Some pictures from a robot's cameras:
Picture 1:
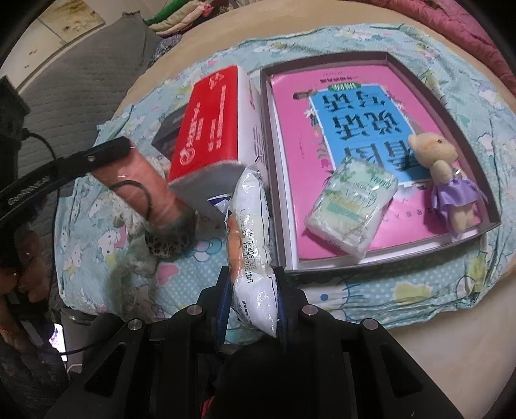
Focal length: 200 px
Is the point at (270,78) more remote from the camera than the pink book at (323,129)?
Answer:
yes
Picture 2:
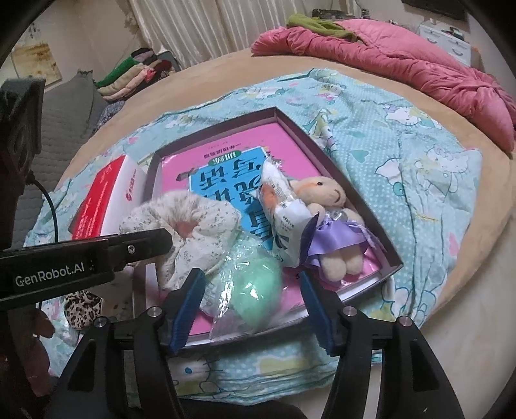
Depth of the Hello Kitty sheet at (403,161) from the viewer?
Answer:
about 0.199 m
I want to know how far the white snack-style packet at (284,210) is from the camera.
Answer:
about 0.137 m
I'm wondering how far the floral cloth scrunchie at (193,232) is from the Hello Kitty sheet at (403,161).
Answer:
about 0.263 m
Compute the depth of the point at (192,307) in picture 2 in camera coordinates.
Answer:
about 0.090 m
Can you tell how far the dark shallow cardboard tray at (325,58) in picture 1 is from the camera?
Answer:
about 0.222 m
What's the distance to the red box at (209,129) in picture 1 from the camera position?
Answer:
about 0.155 m
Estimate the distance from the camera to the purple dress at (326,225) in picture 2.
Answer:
about 0.146 m
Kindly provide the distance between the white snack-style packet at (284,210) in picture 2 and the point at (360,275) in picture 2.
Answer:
about 0.087 m
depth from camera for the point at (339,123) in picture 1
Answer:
about 0.197 m
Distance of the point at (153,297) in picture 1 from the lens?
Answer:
about 0.222 m
